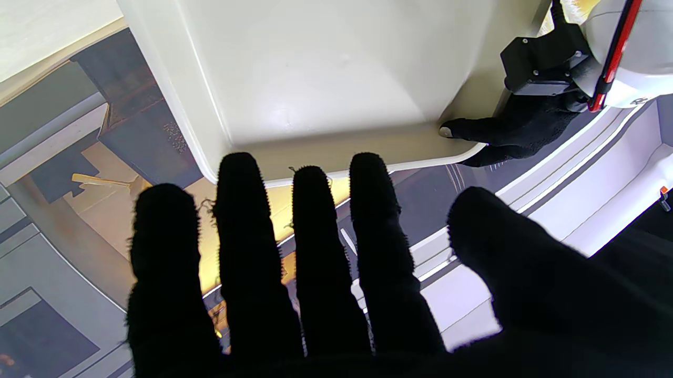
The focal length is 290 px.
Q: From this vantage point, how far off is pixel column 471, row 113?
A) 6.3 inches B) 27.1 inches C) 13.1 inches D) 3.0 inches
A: C) 13.1 inches
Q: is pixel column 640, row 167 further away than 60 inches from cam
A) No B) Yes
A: A) No
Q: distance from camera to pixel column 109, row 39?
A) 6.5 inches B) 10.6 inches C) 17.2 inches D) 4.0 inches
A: C) 17.2 inches
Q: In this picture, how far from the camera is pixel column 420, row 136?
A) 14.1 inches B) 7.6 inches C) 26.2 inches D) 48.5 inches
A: A) 14.1 inches
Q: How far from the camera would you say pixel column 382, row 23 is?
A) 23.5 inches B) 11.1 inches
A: B) 11.1 inches
